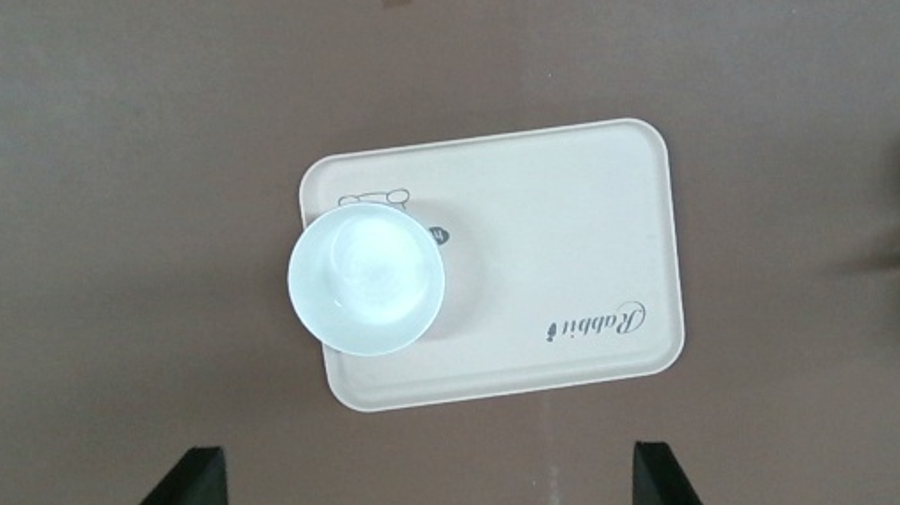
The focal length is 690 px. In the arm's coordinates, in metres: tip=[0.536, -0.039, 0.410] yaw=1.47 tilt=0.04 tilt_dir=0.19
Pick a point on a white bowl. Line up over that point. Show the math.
White bowl: at (367, 264)
Spot straight below the gripper: (460, 212)
Error right in the image ≈ -0.075 m
Error up in the image ≈ -0.040 m
Image right, in the arm's axes = (cos(yaw), sin(yaw)) = (cos(1.47), sin(1.47)) = (0.101, 0.995)
Image up, in the arm's axes = (-sin(yaw), cos(yaw)) = (-0.995, 0.101)
Move = error right * image right + error up * image up = -0.075 * (0.101, 0.995) + (-0.040) * (-0.995, 0.101) = (0.032, -0.079) m
Goal = tip + move = (0.536, -0.039) + (0.032, -0.079) = (0.568, -0.118) m
Distance to move = sqrt(0.032^2 + (-0.079)^2) = 0.085 m
Lined up already (within 0.02 m)? 0.085 >= 0.02, so no
